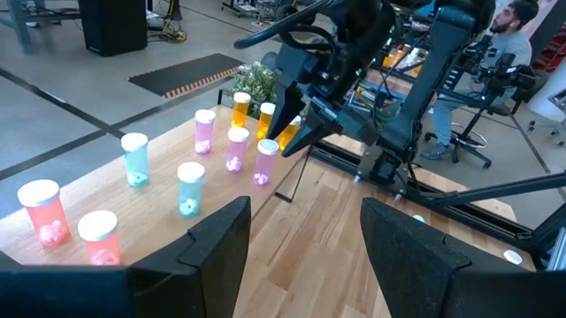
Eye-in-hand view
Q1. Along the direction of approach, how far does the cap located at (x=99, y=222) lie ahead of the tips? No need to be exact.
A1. 4 inches from the fingertips.

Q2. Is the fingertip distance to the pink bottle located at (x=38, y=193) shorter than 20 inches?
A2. Yes

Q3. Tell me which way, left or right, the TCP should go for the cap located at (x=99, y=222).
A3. That's left.

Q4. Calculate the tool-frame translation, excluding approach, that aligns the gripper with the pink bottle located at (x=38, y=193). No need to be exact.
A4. Shift 8 inches to the left and 2 inches down.

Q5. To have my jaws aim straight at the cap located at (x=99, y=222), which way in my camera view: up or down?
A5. Down, in the image.

